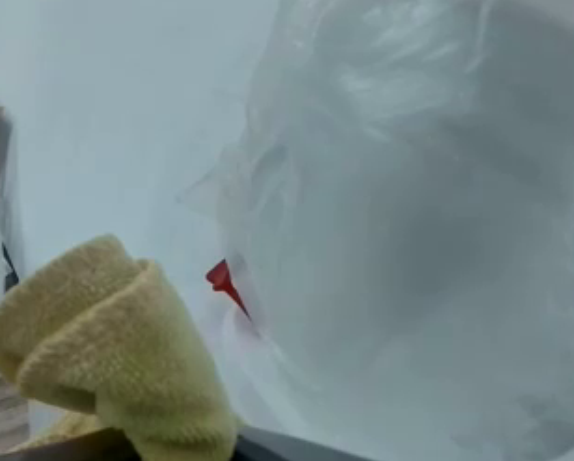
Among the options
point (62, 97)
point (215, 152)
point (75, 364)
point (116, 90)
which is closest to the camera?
point (75, 364)

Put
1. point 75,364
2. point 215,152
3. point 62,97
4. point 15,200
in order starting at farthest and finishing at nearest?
point 15,200
point 62,97
point 215,152
point 75,364

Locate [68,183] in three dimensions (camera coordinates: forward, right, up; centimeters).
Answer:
(57.9, -53.7, 14.4)

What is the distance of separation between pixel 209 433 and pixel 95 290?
55 mm

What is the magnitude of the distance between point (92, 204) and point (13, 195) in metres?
0.656

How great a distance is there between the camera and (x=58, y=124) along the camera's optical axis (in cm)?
60.2

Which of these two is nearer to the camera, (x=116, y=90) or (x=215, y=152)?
(x=215, y=152)

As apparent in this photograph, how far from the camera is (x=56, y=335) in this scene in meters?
0.056

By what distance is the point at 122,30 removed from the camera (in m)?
0.496

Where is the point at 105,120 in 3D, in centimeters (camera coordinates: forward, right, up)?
(51.0, -36.2, 25.3)

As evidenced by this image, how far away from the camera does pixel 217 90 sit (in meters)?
0.404

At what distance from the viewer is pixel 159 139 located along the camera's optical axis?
445mm

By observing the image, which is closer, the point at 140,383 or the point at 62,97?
the point at 140,383

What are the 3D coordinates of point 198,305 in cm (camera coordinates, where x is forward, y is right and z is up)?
(39.8, -12.9, -11.0)

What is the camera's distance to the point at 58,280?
0.198 feet

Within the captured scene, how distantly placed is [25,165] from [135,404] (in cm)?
111.0

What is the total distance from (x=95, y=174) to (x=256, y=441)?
0.633 metres

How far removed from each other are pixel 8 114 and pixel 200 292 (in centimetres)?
128.0

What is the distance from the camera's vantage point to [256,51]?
0.381 metres

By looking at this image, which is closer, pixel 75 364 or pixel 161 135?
pixel 75 364

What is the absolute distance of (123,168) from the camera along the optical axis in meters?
0.483

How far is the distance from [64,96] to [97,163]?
30.5cm

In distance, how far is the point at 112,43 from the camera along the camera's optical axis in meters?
0.507
